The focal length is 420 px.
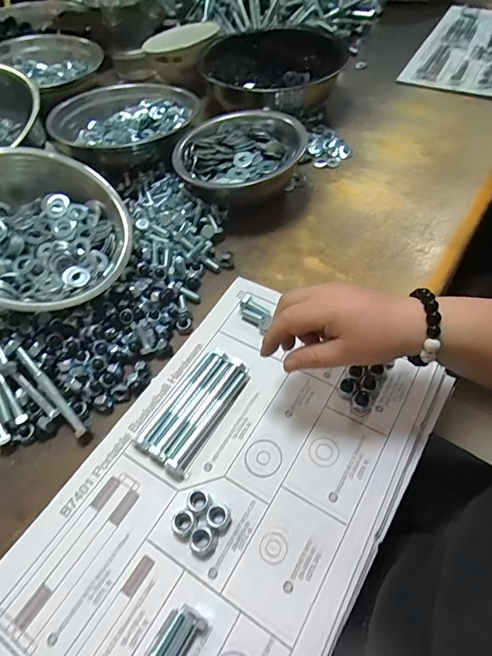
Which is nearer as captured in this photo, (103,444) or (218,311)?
(103,444)

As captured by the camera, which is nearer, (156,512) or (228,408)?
(156,512)

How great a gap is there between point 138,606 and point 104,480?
9.7 centimetres

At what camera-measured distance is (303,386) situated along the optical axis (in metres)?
0.38

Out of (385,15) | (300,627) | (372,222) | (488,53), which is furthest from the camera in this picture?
(385,15)

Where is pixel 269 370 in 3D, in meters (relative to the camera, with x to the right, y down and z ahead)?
(0.023, 0.040, 0.395)

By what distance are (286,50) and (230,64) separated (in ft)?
0.38

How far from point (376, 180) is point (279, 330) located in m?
0.39

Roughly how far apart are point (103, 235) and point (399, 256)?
34.8 centimetres

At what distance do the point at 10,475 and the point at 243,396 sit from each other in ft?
0.74

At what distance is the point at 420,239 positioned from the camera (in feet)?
1.71

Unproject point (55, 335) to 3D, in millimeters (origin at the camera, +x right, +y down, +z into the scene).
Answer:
(-192, 7, 422)

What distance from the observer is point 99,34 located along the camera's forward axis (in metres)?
0.81

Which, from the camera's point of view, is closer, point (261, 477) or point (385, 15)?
point (261, 477)

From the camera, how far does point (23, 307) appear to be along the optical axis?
1.268 feet

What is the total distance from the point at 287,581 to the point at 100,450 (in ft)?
0.61

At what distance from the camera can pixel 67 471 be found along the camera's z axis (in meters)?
0.38

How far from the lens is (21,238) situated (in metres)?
0.44

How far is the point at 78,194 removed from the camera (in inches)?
18.84

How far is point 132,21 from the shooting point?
76.1 cm

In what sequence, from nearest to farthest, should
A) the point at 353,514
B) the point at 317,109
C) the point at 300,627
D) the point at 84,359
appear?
the point at 300,627 → the point at 353,514 → the point at 84,359 → the point at 317,109

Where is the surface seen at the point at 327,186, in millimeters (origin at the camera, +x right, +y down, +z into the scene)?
(117, -203, 598)

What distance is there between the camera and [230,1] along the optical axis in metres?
0.86
